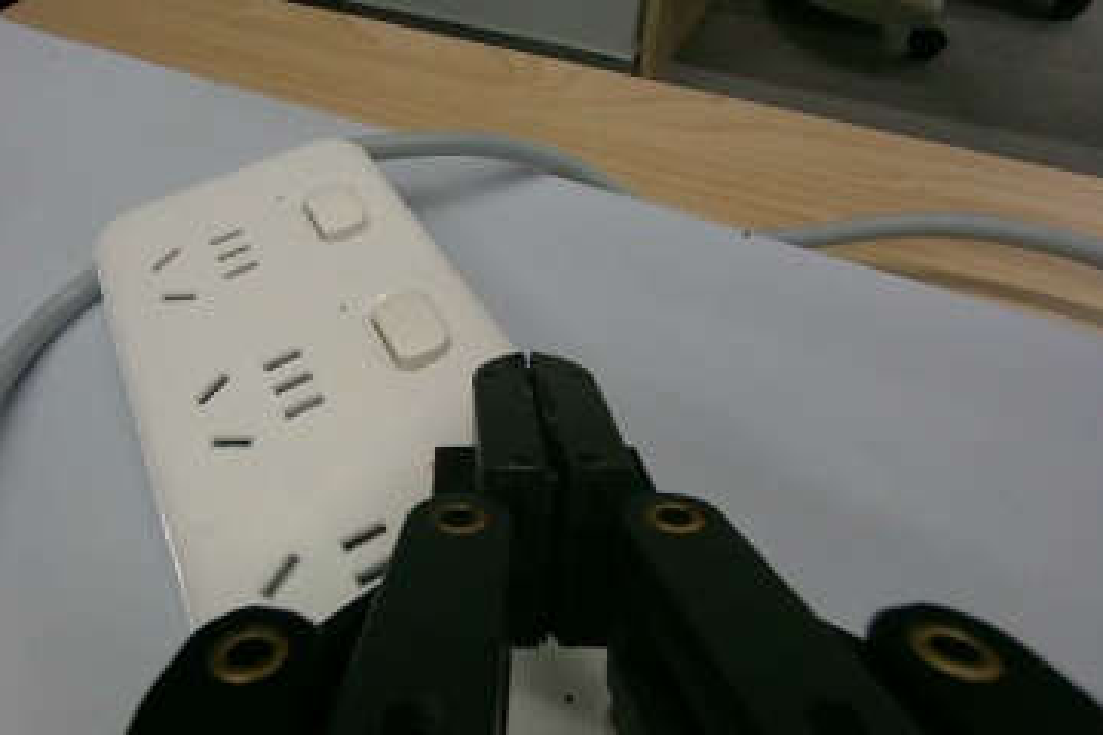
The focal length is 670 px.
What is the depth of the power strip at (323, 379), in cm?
12.5
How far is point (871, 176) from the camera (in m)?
0.224
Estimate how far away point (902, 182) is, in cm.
22.1
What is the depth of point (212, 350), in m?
0.133
